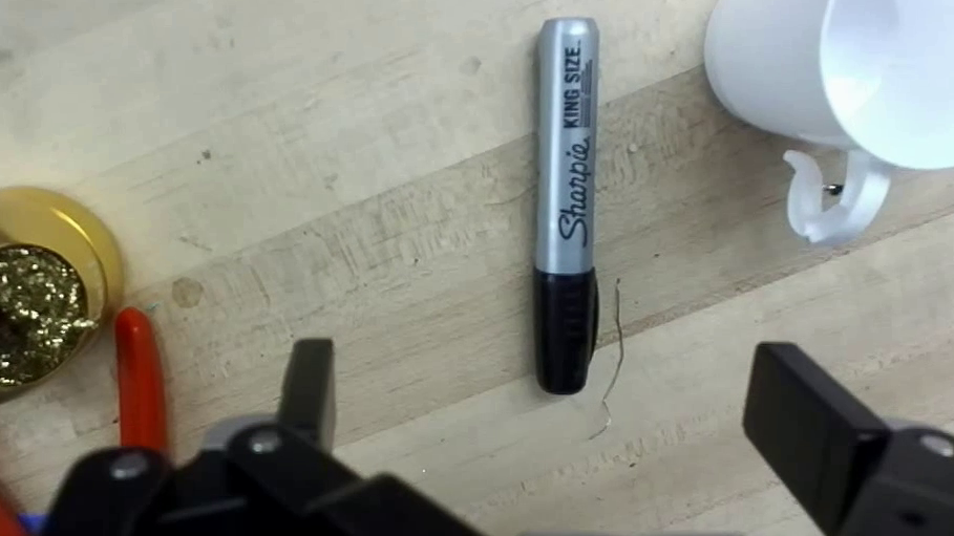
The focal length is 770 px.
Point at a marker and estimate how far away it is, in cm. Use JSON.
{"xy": [569, 205], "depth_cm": 27.8}
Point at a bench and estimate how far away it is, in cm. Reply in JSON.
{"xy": [353, 172], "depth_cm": 29.2}
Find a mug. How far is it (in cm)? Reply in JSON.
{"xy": [788, 45], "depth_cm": 22.2}
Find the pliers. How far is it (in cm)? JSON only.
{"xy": [141, 381], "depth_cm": 29.5}
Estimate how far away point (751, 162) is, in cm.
29.9
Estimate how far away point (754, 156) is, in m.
0.298
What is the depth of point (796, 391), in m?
0.140
